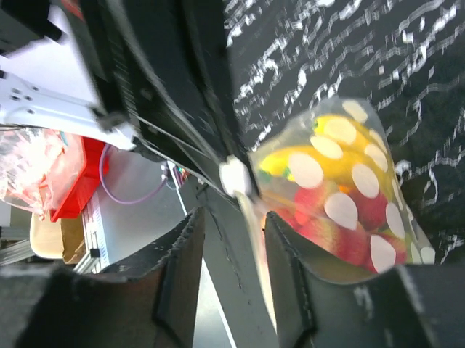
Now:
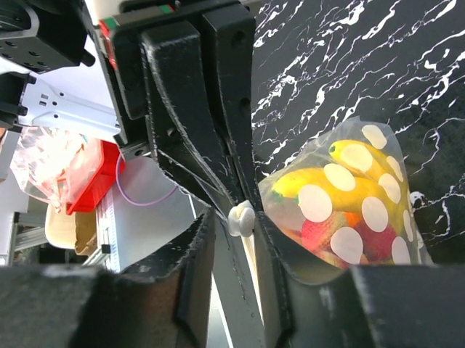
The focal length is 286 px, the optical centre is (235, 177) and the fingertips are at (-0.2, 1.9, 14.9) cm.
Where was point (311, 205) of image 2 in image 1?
[302, 172]
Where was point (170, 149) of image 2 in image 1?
[149, 114]
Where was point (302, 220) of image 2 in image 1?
[295, 187]
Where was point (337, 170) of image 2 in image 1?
[323, 140]
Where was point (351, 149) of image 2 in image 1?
[334, 123]
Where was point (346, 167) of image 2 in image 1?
[331, 139]
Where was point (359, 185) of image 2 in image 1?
[346, 154]
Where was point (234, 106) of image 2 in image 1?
[213, 58]
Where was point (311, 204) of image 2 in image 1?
[302, 171]
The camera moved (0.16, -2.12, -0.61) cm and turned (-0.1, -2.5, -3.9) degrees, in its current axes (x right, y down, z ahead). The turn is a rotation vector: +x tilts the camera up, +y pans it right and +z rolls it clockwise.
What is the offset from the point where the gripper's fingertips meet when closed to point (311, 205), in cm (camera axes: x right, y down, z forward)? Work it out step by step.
In image 1: (302, 172)
Lens distortion: small
With the camera's turn undone = (302, 172) rotated by (0.1, 2.5, 3.9) degrees = (316, 176)
Shift in y = 176 - 205 = -29 px
Pixels from centre = 176 - 177 = -1 px
Depth = (focal length * move down - pixels from centre * move ahead) / shift = (286 * (-2.12) - (-1) * (-0.61)) / (-29) = (-606.32 - 0.61) / (-29) = -606.93 / (-29) = 20.9 cm
Right of the camera = (x - centre x) * depth / focal length = (311 - 235) * 20.9 / 286 = 5.6 cm
Down from the camera = (y - centre y) * depth / focal length = (205 - 177) * 20.9 / 286 = 2.0 cm
From the fingertips = (right, down, depth) - fingertips = (5.6, 2.0, 20.9) - (-0.2, 1.9, 14.9) = (5.8, 0.1, 6.0) cm
Is that point where the fingertips would close? no
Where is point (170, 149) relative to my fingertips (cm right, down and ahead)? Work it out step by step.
In image 1: (149, 114)
Lens distortion: small
With the camera's turn undone = (149, 114) rotated by (0.1, 2.5, 3.9) degrees = (167, 109)
Shift in y = 109 - 149 = -40 px
Pixels from centre = 109 - 177 = -68 px
Depth = (focal length * move down - pixels from centre * move ahead) / shift = (286 * (-2.12) - (-68) * (-0.61)) / (-40) = (-606.32 - 41.48) / (-40) = -647.8 / (-40) = 16.2 cm
Right of the camera = (x - centre x) * depth / focal length = (170 - 235) * 16.2 / 286 = -3.7 cm
Down from the camera = (y - centre y) * depth / focal length = (149 - 177) * 16.2 / 286 = -1.6 cm
From the fingertips = (right, down, depth) - fingertips = (-3.7, -1.6, 16.2) - (-0.2, 1.9, 14.9) = (-3.5, -3.5, 1.3) cm
Is that point where the fingertips would close? no
